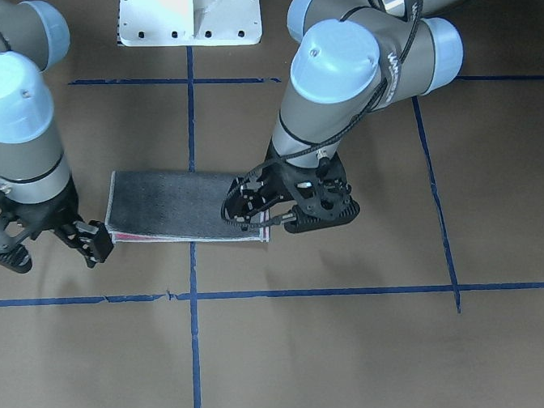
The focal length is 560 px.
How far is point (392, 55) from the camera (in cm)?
54.9
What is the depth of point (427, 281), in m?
0.86
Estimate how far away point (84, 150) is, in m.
0.93
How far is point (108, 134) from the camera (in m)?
0.94
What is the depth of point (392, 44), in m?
0.55
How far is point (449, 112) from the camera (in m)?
0.99
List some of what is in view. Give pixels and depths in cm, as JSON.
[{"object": "pink and grey towel", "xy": [143, 206], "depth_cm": 88.3}]
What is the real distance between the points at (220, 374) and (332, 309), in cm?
19.2
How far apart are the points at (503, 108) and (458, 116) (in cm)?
9.1
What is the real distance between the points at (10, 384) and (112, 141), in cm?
41.4
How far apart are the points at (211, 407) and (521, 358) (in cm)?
45.5
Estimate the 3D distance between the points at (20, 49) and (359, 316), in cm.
57.7
